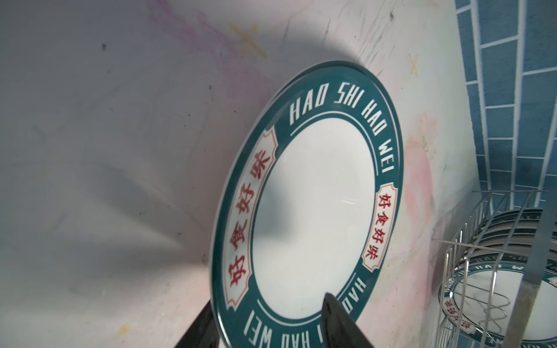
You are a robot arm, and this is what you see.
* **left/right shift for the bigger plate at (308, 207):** right: 3cm
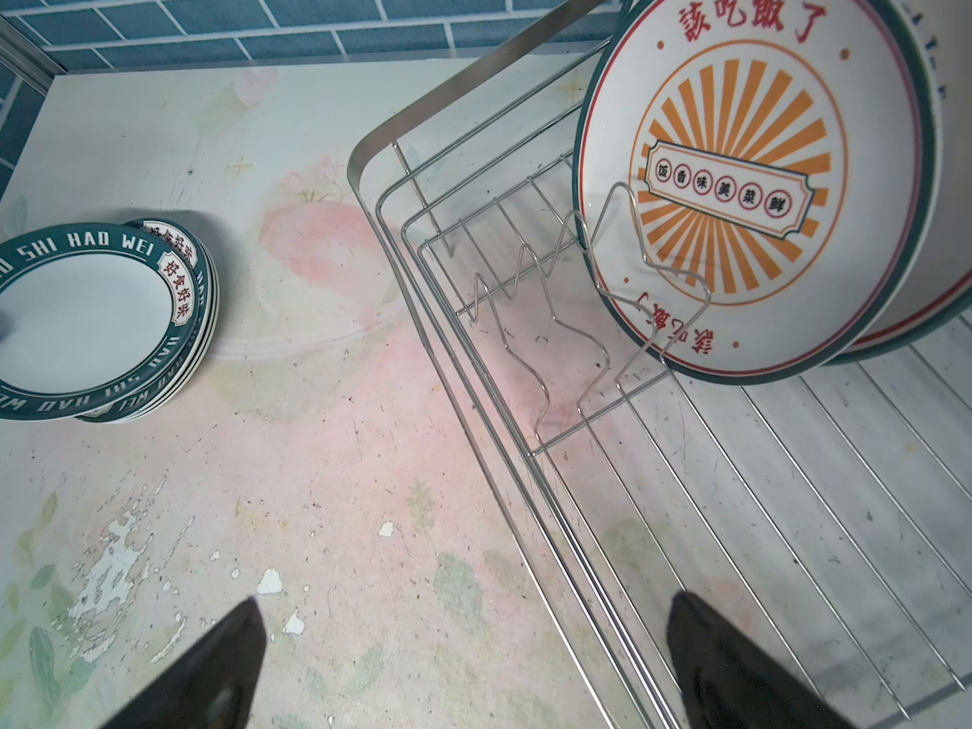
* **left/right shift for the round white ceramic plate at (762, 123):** right: 13cm
